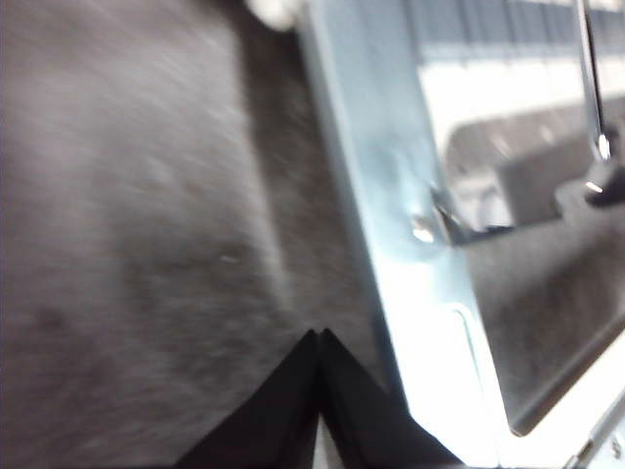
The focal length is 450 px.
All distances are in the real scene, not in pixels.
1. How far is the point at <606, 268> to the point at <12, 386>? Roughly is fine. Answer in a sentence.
The distance of the point at <606, 268> from the point at <12, 386> is about 26 cm.
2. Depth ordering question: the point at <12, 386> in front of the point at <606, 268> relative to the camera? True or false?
True.
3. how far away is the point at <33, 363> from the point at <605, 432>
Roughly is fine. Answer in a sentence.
distance from the point at <605, 432> to the point at <33, 363> is roughly 18 cm
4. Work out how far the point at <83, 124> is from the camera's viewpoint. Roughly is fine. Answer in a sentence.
The distance between the lens and the point at <83, 124> is 10 cm.
